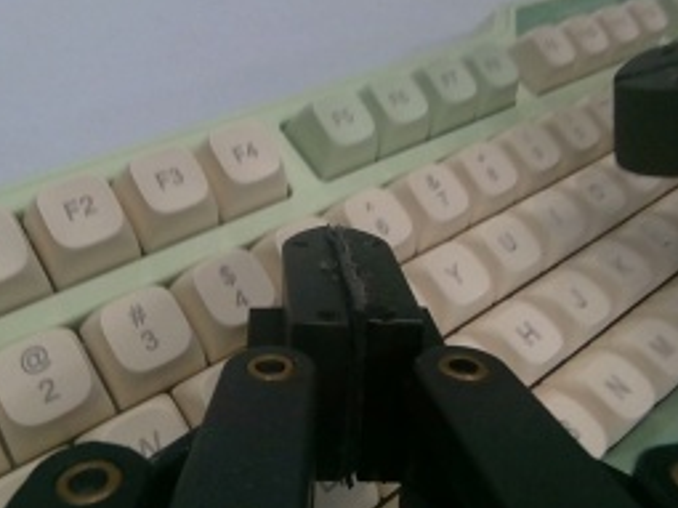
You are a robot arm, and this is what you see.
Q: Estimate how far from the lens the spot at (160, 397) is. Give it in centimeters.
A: 9.7 centimeters.
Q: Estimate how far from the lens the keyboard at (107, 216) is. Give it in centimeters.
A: 10.7 centimeters.
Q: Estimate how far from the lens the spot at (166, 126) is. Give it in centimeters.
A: 17.9 centimeters.
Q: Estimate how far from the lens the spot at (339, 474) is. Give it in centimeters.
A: 7.9 centimeters.
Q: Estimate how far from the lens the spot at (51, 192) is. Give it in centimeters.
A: 10.4 centimeters.
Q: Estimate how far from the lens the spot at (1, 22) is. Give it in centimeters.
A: 18.5 centimeters.
